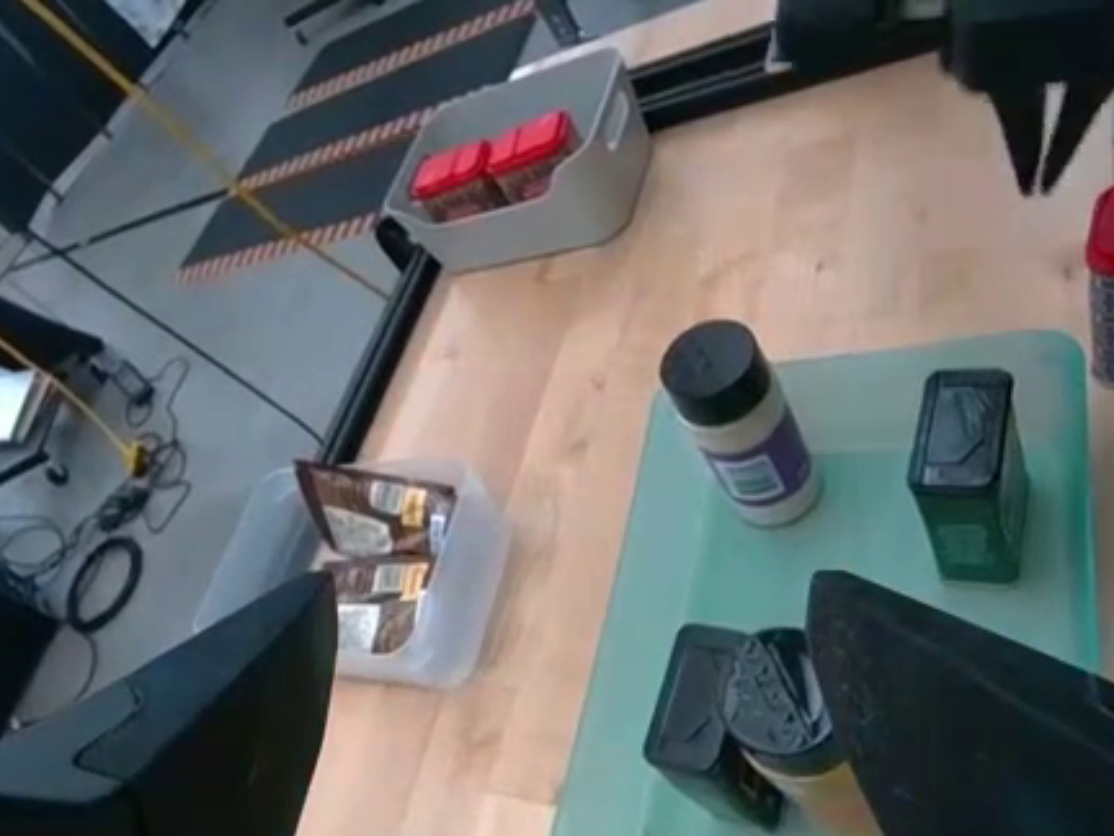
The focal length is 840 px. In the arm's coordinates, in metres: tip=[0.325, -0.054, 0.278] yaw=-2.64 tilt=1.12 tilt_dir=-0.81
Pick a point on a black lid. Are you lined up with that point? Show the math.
Black lid: at (715, 370)
Where the gripper would land if lowered vertically: below the image
Offset right in the image ≈ 0.007 m
Offset up in the image ≈ 0.211 m
Image right, in the arm's axes = (cos(yaw), sin(yaw)) = (cos(-2.64), sin(-2.64)) = (-0.877, -0.481)
Image up, in the arm's axes = (-sin(yaw), cos(yaw)) = (0.481, -0.877)
Move = offset right × image right + offset up × image up = 0.007 × (-0.877, -0.481) + 0.211 × (0.481, -0.877) = (0.095, -0.188) m
Target = tip + move = (0.325, -0.054) + (0.095, -0.188) = (0.420, -0.242) m
Length of the move = √(0.095² + (-0.188)²) = 0.211 m
Lined up (within 0.02 m)? 0.211 ≥ 0.02, so no
